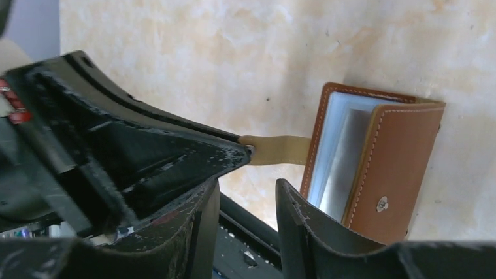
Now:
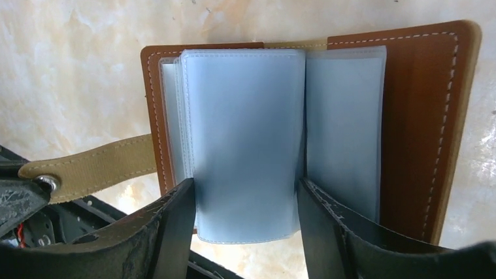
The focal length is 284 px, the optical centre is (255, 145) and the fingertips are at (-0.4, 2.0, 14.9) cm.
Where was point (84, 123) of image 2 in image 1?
[204, 114]
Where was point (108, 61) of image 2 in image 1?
[239, 69]
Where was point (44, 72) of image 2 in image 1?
[180, 71]
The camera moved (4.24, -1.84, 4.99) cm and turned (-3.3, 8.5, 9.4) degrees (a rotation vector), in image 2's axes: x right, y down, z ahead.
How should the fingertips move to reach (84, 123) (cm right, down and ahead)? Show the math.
In image 1: (204, 114)
Lens distortion: small
Corrected for the turn = (204, 114) rotated by (3.3, -8.5, -9.4) degrees = (153, 109)
Parallax in x = 153 - 84 = 69 px
Pixels from centre = 153 - 255 = -102 px
Depth = (focal length * move right - pixels from centre * move ahead) / parallax = (284 * 4.24 - (-102) * 4.99) / 69 = (1204.16 - (-508.98)) / 69 = 1713.14 / 69 = 24.8 cm
Right of the camera ~ -15.1 cm
Down from the camera ~ -1.9 cm
From the fingertips = (right, down, depth) - fingertips = (-15.1, -1.9, 24.8) - (-0.4, 2.0, 14.9) = (-14.7, -3.9, 9.9) cm
Between the fingers? no
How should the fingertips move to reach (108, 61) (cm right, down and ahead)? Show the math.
In image 1: (239, 69)
Lens distortion: small
Corrected for the turn = (239, 69) rotated by (3.3, -8.5, -9.4) degrees = (181, 57)
Parallax in x = 181 - 108 = 73 px
Pixels from centre = 181 - 255 = -74 px
Depth = (focal length * move right - pixels from centre * move ahead) / parallax = (284 * 4.24 - (-74) * 4.99) / 73 = (1204.16 - (-369.26)) / 73 = 1573.42 / 73 = 21.6 cm
Right of the camera ~ -11.4 cm
Down from the camera ~ -6.4 cm
From the fingertips = (right, down, depth) - fingertips = (-11.4, -6.4, 21.6) - (-0.4, 2.0, 14.9) = (-11.0, -8.4, 6.7) cm
Between the fingers? no
